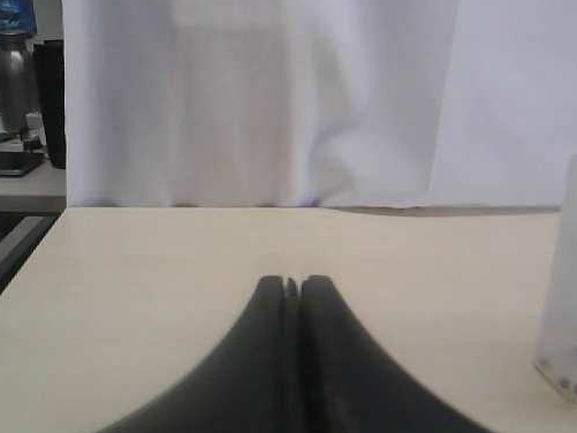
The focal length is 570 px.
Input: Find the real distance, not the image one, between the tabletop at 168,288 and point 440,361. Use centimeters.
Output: 24.3 cm
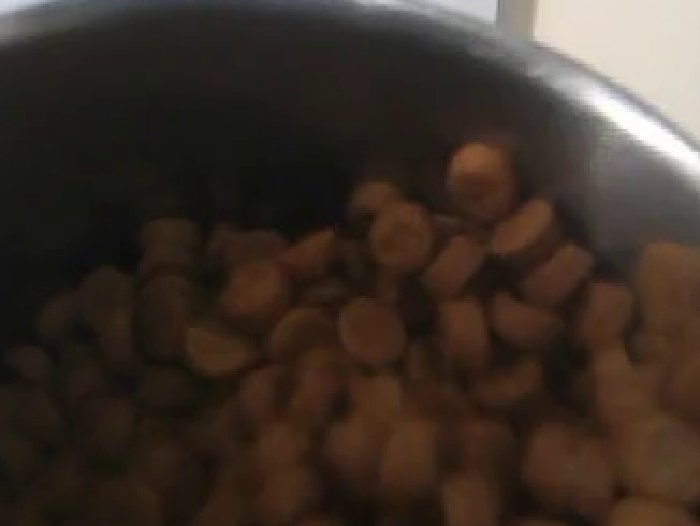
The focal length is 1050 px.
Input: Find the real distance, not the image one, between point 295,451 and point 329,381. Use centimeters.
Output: 0.8 cm
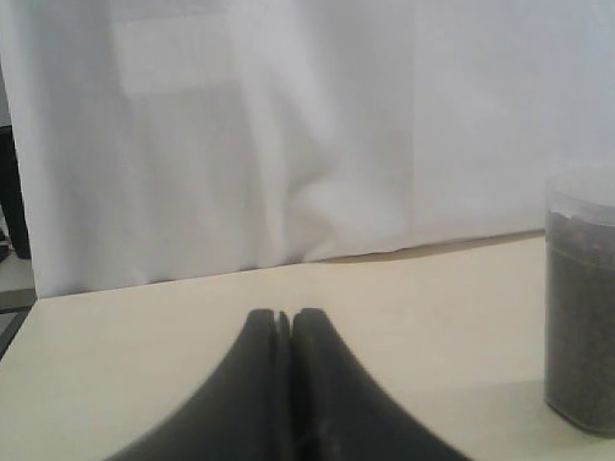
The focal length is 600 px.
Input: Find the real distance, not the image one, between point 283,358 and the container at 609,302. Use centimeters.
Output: 36.7 cm
